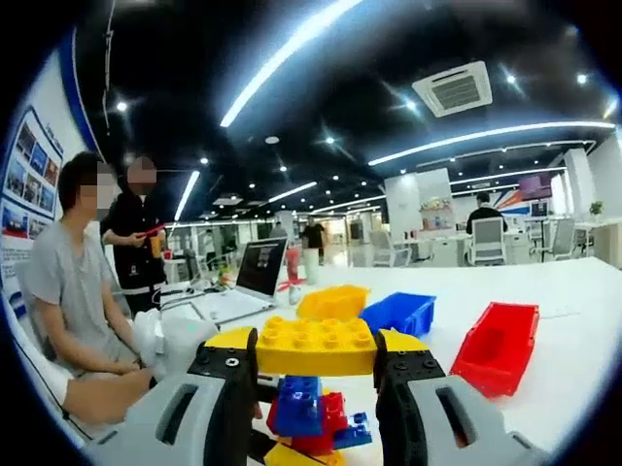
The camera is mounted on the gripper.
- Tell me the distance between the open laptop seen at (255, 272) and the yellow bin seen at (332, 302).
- roughly 0.46 m
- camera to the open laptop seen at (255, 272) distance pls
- 0.82 m, roughly.
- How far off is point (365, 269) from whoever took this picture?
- Looks like 1.22 m.
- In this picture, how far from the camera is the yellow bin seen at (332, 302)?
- 0.47 m from the camera.
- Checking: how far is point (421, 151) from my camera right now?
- Its depth is about 3.84 m.
